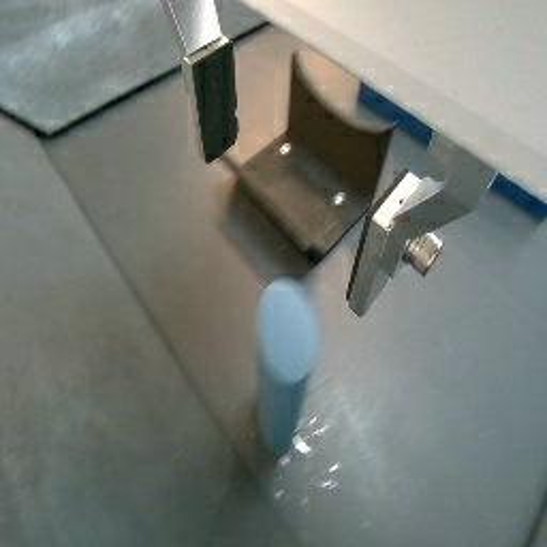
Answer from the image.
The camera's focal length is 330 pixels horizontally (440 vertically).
What's farther from the viewpoint: point column 129, row 471 or point column 253, row 73? Answer: point column 253, row 73
Checking: how far is point column 167, row 507 from my camera right now? Round it. Answer: 7 inches
Give me the depth of point column 464, row 509. Round it. Answer: 9 inches
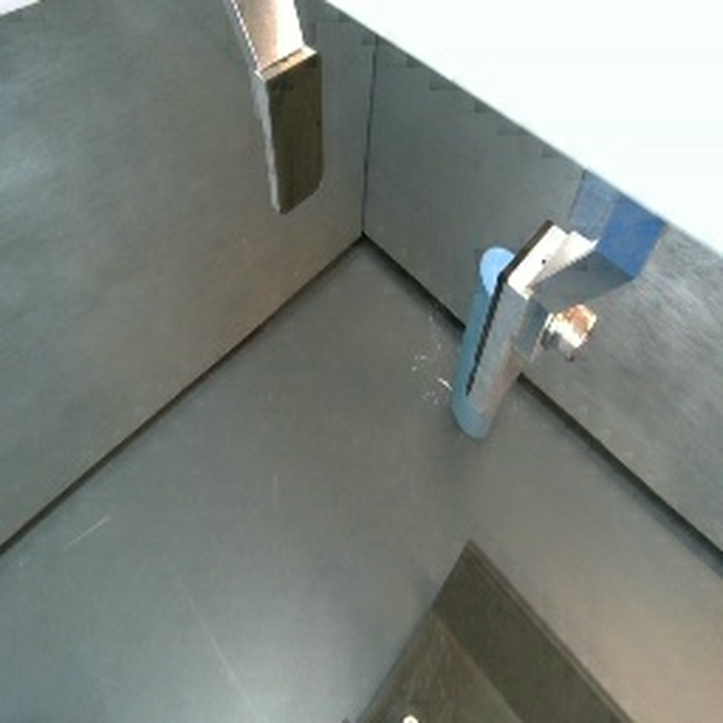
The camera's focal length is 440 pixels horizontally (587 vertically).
Checking: how far is point column 86, row 151 from my camera right now? Round it. Answer: 12 inches
Give me the depth of point column 278, row 594. Round it. Answer: 11 inches
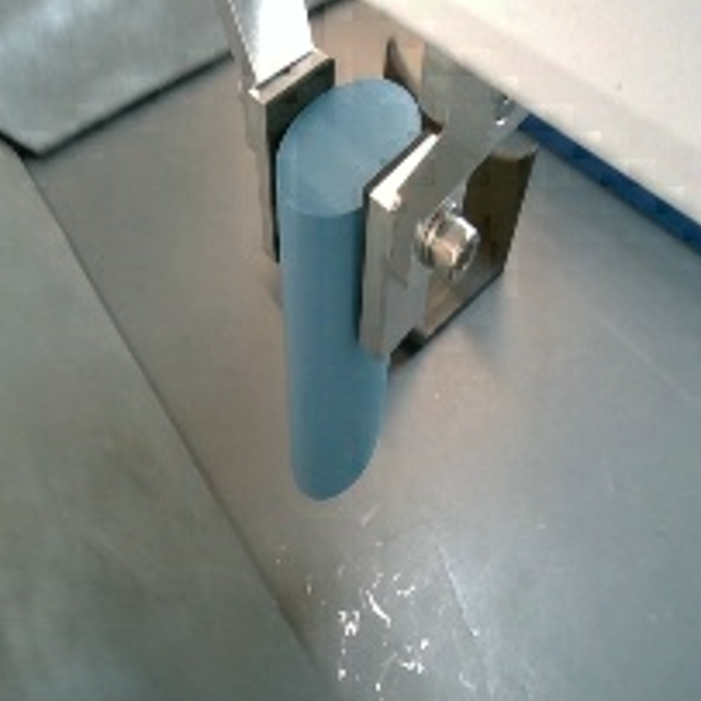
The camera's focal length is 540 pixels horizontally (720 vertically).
Checking: how far is point column 381, row 198 from my camera right now? Round it. Answer: 4 inches
Give me the depth of point column 181, row 25. Round it. Answer: 18 inches
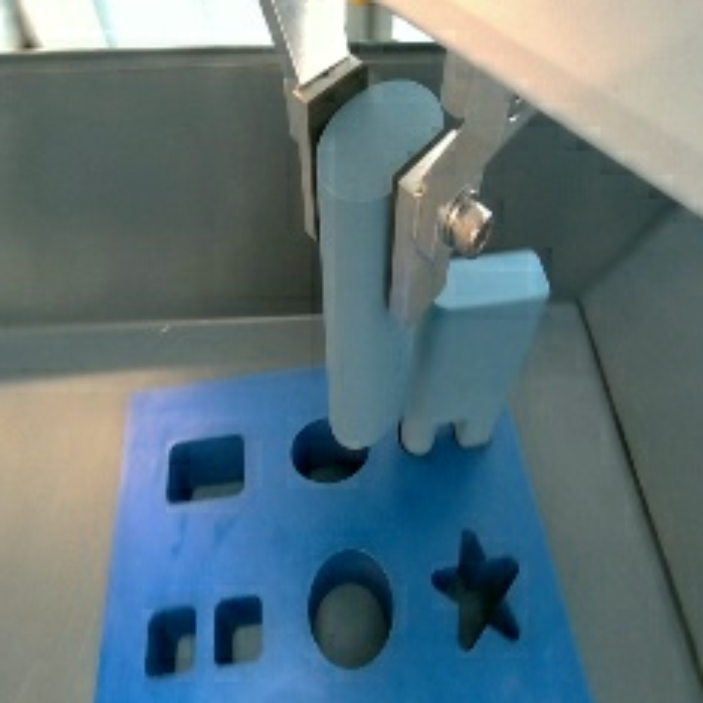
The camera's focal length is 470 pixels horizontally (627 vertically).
Checking: how far is point column 89, row 158 from my camera right now? Round it. Answer: 12 inches
Give me the depth of point column 523, row 76. Round it. Answer: 3 inches
